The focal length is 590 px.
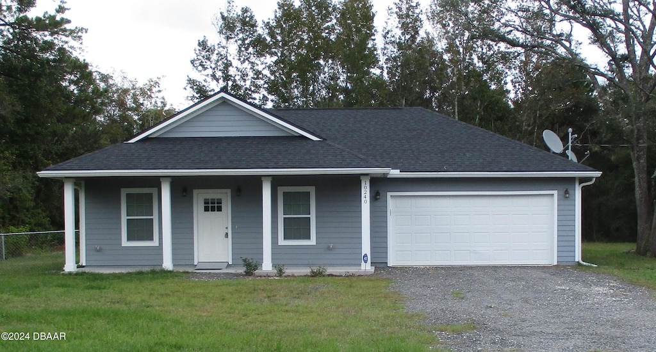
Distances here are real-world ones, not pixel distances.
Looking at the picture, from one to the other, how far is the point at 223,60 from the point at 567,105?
1957 centimetres

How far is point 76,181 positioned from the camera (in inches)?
574

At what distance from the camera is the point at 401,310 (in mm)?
8812

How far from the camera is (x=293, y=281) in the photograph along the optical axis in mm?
12000

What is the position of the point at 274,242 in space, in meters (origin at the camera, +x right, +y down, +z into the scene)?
(-1.31, 1.62, 14.40)

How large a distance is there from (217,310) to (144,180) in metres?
6.76

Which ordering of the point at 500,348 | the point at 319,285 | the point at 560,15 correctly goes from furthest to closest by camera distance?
the point at 560,15
the point at 319,285
the point at 500,348

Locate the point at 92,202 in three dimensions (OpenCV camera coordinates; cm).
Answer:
(-581, 66, 1455)

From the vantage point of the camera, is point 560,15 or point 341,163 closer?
point 341,163

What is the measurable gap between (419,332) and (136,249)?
9.28 metres

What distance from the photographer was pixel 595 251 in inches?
845

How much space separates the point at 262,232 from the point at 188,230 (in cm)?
196

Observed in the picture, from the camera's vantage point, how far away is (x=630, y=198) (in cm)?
3188

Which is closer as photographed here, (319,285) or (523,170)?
(319,285)

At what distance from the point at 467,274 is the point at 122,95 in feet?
118

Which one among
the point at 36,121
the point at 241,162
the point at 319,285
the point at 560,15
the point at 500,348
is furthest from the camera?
the point at 36,121

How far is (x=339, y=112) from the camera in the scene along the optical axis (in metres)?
18.4

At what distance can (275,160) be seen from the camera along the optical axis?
13.5 meters

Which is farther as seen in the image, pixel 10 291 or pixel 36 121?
pixel 36 121

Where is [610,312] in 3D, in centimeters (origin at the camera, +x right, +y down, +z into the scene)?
(417, 202, 870)

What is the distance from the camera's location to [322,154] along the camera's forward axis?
13.8 m

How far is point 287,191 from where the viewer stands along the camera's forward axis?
14.5m

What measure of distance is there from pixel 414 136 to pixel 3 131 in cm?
1772
